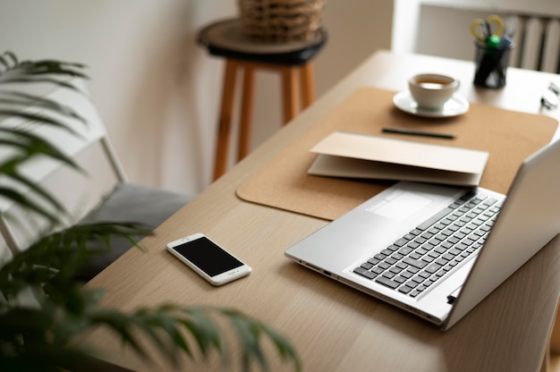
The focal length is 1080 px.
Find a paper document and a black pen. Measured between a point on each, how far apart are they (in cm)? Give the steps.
Paper document: at (395, 160), depth ≈ 166.2 cm
Black pen: at (418, 132), depth ≈ 181.8 cm
Offset in the image plane ≈ 7.4 cm
Depth offset = 181.8 - 166.2 = 15.6 cm
Total distance = √(offset in the image plane² + depth offset²) = √(7.4² + 15.6²) = 17.3 cm
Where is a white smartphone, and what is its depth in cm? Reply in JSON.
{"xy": [208, 259], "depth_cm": 148.2}
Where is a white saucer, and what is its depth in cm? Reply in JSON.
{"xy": [444, 112], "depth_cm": 188.8}
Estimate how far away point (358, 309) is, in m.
1.40
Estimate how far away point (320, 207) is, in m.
1.60
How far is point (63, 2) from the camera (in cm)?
218.1
